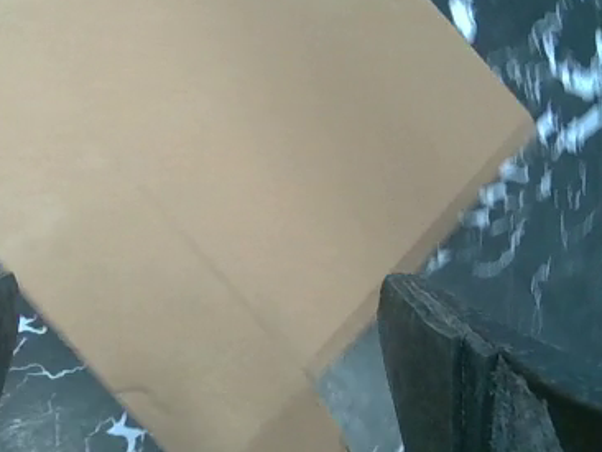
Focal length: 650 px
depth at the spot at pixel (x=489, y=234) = 38.6 cm.
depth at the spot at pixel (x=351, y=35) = 30.2 cm.
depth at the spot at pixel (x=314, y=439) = 26.4 cm.
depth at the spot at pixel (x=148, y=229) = 24.2 cm.
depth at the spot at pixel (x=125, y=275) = 23.5 cm.
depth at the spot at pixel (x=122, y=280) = 23.4 cm.
